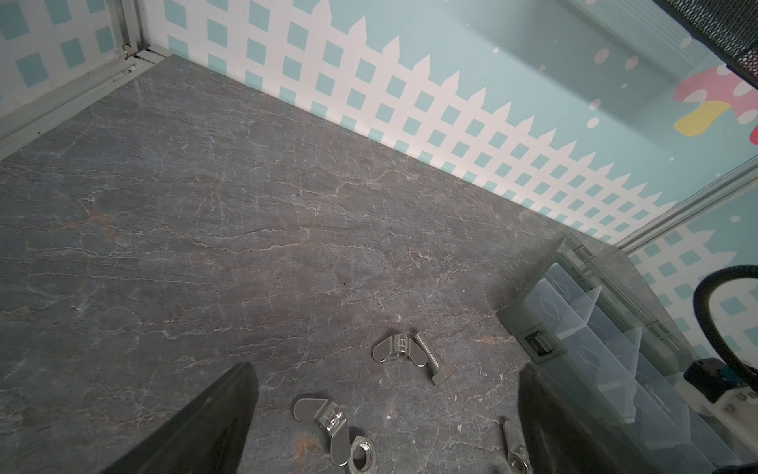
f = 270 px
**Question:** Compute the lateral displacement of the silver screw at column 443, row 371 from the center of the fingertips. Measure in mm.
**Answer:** Right 67 mm

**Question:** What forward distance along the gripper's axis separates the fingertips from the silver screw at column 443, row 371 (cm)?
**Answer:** Roughly 13.1 cm

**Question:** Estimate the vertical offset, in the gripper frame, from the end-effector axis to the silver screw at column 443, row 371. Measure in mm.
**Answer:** Down 171 mm

